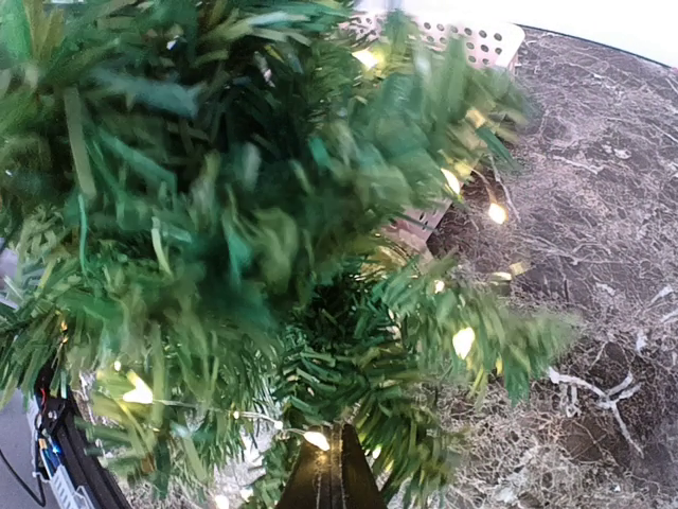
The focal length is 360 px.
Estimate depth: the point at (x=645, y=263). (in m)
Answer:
Close to 0.198 m.
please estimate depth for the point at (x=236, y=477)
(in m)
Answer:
The depth is 0.246 m.
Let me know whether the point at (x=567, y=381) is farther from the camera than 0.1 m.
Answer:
Yes
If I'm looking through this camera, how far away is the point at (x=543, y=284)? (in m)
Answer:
Roughly 0.229 m from the viewpoint.
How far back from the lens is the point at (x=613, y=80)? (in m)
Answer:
The camera is 0.269 m from the point at (x=613, y=80).
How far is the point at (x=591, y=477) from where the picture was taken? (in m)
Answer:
Looks like 0.159 m.
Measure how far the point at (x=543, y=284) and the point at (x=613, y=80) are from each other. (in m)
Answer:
The distance is about 0.254 m.
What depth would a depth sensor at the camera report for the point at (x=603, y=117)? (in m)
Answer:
Close to 0.259 m.
